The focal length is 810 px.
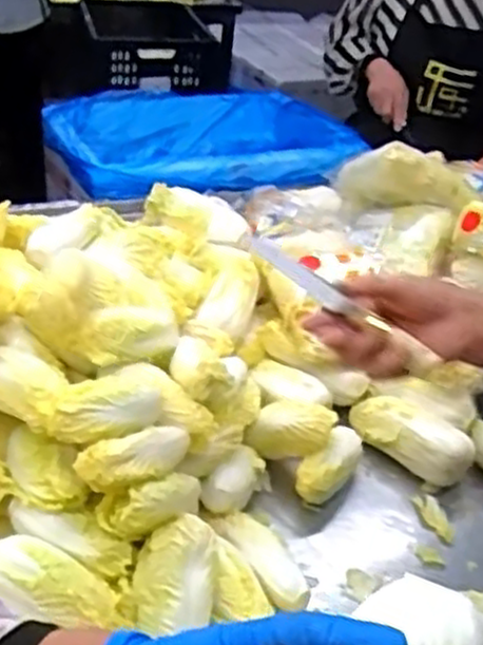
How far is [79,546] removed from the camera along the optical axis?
2.373 feet

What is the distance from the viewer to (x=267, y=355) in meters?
1.079

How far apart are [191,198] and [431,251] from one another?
1.410 feet

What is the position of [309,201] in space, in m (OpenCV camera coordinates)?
(0.127, -0.228, 1.508)

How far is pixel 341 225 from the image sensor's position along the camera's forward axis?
46.83 inches

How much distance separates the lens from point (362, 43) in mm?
1921

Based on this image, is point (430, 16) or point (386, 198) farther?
point (430, 16)

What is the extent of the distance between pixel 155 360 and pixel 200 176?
803mm

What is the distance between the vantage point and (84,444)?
713 mm

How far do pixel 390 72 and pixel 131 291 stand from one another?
118.2 cm

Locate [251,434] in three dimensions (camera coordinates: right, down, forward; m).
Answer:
(0.012, 0.131, 0.951)

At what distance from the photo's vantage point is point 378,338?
71.8cm

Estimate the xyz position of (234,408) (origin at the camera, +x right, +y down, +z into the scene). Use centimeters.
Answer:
(-0.8, 9.6, 91.4)

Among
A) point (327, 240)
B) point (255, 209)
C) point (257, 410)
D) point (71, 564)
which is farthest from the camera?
point (255, 209)

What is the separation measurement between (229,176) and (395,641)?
1.374 metres

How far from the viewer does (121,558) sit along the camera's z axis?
0.738 m

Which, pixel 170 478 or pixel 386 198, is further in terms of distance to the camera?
pixel 386 198

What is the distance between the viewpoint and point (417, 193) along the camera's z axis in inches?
46.94

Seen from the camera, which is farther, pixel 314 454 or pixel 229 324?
pixel 229 324

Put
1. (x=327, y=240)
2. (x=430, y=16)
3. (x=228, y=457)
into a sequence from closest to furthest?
(x=228, y=457) → (x=327, y=240) → (x=430, y=16)

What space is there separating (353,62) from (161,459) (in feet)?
4.640

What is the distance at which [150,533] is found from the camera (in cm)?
74.8

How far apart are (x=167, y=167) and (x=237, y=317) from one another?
25.43 inches
